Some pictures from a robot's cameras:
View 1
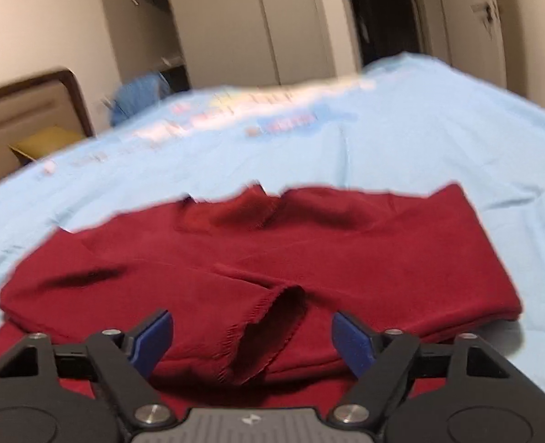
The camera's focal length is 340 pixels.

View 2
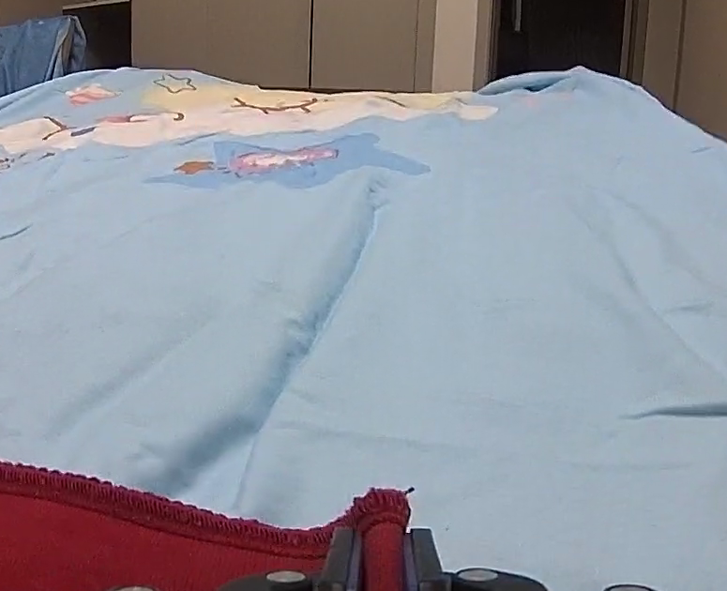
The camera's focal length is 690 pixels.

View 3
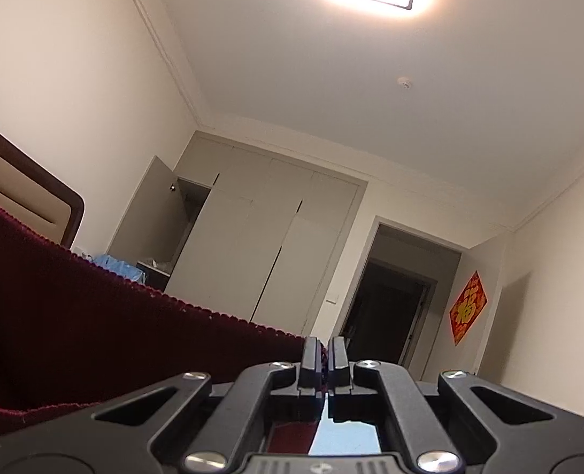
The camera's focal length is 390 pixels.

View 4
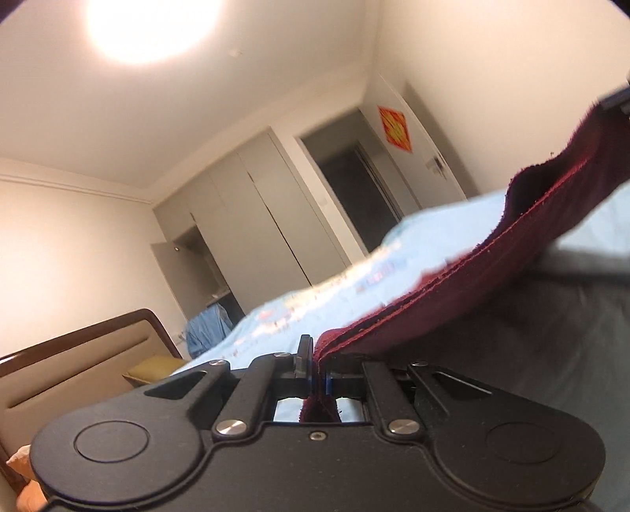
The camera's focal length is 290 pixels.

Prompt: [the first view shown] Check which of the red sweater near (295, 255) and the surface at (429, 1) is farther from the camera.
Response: The surface at (429, 1)

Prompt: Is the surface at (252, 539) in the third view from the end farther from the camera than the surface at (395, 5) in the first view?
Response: Nope

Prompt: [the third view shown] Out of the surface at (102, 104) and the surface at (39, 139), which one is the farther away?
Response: The surface at (102, 104)

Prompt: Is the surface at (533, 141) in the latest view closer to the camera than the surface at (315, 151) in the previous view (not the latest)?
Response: Yep

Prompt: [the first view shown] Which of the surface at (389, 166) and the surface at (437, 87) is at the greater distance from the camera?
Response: The surface at (437, 87)

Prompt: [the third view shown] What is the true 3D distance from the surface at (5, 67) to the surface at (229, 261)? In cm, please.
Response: Roughly 225.4 centimetres

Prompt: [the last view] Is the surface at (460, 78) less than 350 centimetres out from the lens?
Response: Yep

